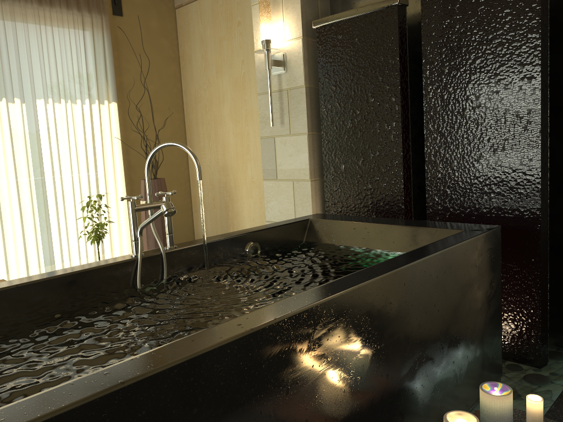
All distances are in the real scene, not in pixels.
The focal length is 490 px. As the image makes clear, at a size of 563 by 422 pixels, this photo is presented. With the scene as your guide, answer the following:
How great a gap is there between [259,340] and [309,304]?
0.63ft

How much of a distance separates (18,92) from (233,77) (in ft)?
5.43

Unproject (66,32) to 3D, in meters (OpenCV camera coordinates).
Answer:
(-1.70, -1.35, 3.86)

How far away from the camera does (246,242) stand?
2388 millimetres

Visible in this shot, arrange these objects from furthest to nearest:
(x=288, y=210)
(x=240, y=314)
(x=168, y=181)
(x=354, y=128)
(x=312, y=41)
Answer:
(x=168, y=181)
(x=288, y=210)
(x=312, y=41)
(x=354, y=128)
(x=240, y=314)

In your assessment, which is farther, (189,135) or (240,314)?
(189,135)

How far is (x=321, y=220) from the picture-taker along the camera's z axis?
267cm

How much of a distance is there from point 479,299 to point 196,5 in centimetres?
357

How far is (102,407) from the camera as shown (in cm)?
86

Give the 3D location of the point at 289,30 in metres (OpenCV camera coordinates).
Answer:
(0.05, -1.14, 3.22)

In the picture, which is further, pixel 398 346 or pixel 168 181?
pixel 168 181

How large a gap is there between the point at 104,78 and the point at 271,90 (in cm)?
168

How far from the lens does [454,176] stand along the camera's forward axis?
257 centimetres

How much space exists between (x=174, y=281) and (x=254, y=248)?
549 millimetres

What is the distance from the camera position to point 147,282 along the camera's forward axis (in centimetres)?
201

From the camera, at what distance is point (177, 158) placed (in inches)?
184

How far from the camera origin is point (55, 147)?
3845 mm

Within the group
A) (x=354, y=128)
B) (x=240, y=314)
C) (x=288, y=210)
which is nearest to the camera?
(x=240, y=314)

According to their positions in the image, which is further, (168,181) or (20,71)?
(168,181)

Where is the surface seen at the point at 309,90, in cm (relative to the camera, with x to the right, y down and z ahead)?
(18, -74, 322)

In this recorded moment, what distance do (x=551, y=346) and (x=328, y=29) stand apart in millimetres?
2207

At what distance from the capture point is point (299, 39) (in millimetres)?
3166

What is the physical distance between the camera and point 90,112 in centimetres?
402
